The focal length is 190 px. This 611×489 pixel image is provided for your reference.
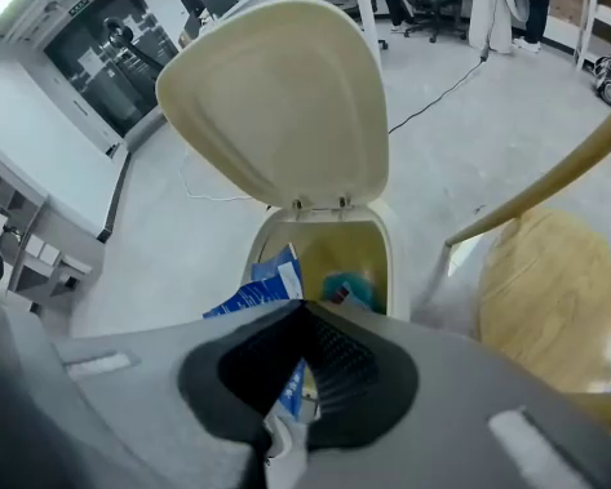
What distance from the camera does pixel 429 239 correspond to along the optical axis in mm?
569

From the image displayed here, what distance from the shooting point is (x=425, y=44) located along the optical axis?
105.4 centimetres

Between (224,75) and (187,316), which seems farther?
(187,316)

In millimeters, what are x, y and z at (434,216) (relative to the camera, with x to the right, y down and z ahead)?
(436, -82, 585)

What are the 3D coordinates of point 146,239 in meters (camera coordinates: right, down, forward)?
(-1.084, 0.006, 1.123)

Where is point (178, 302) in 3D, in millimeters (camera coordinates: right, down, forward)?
(-575, 287, 810)

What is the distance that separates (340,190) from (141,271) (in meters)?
1.33

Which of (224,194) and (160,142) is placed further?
(160,142)

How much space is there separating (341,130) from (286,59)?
0.219 feet

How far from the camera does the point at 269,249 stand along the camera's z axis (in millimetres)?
305

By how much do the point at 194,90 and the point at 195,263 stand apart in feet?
2.98

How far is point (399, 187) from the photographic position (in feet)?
2.19

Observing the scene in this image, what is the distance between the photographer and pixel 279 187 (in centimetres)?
24.3

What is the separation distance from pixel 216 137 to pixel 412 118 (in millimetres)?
1023

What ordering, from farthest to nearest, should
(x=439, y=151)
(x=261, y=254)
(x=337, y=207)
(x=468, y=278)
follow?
1. (x=439, y=151)
2. (x=468, y=278)
3. (x=261, y=254)
4. (x=337, y=207)

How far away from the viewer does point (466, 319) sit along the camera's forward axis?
45.2 cm

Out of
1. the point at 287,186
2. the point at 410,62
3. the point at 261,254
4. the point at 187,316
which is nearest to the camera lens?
the point at 287,186

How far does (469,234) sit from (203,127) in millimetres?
570

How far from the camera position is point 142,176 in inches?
68.11

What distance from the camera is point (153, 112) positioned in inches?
99.27

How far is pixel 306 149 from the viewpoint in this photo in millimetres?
158

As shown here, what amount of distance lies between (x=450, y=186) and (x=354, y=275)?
19.20 inches

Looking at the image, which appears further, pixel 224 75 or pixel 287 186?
pixel 287 186
